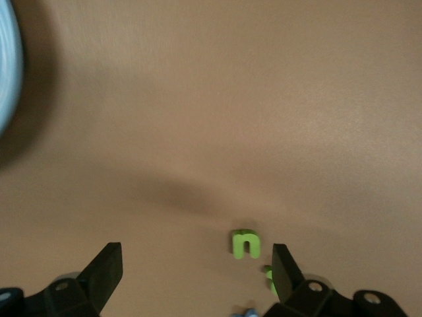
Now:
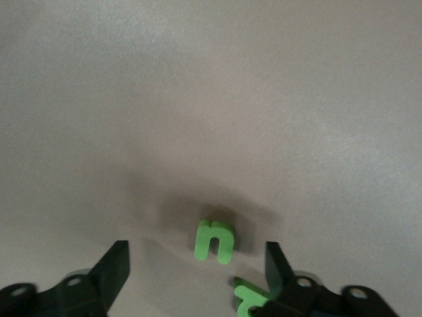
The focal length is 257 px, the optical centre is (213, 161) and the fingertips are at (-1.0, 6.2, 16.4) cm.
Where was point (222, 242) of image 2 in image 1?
[251, 243]
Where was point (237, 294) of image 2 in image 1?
[268, 277]
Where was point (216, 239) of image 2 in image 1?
[247, 242]
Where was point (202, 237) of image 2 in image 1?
[237, 242]
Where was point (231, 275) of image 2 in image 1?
[262, 265]
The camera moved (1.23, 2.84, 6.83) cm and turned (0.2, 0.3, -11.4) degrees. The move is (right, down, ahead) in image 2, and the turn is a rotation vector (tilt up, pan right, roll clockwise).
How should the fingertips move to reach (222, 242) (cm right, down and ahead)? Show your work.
Same point in image 1: (251, 243)
Lens distortion: small
Without the rotation = (251, 243) rotated by (-0.2, -0.3, 11.4) degrees = (233, 250)
Parallax in x = 233 - 222 = 11 px
Pixels from centre = 233 - 213 = 20 px
Depth = (focal length × move right - pixels from centre × move ahead) / parallax = (257 × 1.23 - 20 × 6.83) / 11 = (316.11 - 136.6) / 11 = 179.51 / 11 = 16.3 cm
Right of the camera = (x - centre x) × depth / focal length = (222 - 213) × 16.3 / 257 = 0.6 cm
Down from the camera = (y - centre y) × depth / focal length = (242 - 161) × 16.3 / 257 = 5.1 cm
Offset = (right, down, depth) - fingertips = (0.6, 5.1, 16.3) - (-1.0, 6.2, 16.4) = (1.6, -1.1, -0.1) cm
Between the fingers? maybe
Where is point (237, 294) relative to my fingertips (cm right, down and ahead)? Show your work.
Same point in image 1: (268, 277)
Lens distortion: small
Without the rotation = (268, 277) rotated by (-0.2, -0.3, 11.4) degrees = (243, 286)
Parallax in y = 286 - 294 = -8 px, too small to triangulate
Estimated depth ≈ 16.1 cm
Right of the camera = (x - centre x) × depth / focal length = (237 - 213) × 16.1 / 257 = 1.5 cm
Down from the camera = (y - centre y) × depth / focal length = (294 - 161) × 16.1 / 257 = 8.3 cm
Offset = (right, down, depth) - fingertips = (1.5, 8.3, 16.1) - (-1.0, 6.2, 16.4) = (2.5, 2.1, -0.3) cm
Between the fingers? no
